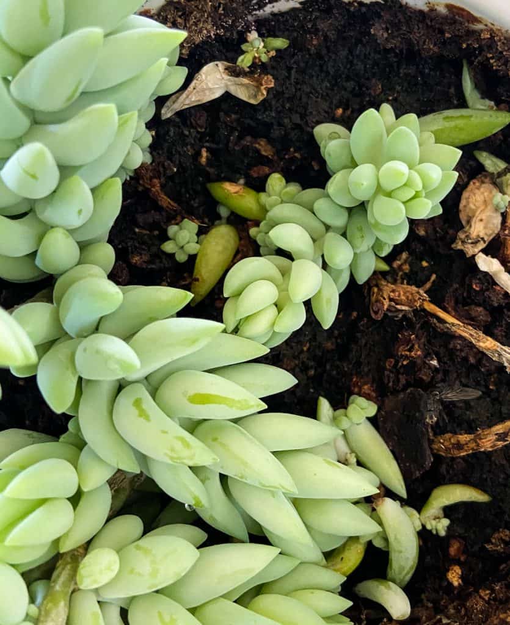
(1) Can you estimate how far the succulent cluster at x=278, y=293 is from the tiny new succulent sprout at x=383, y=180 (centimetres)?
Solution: 3.0
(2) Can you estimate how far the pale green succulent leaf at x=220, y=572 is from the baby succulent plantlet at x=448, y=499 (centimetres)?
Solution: 5.8
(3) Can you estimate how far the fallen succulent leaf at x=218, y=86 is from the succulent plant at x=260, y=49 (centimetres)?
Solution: 1.3
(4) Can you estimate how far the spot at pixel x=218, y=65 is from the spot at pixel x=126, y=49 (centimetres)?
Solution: 4.9
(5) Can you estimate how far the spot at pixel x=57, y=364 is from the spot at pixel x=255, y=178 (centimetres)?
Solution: 6.9
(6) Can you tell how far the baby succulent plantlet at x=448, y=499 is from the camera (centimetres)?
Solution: 20.2
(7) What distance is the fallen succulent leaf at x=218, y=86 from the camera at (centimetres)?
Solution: 20.7
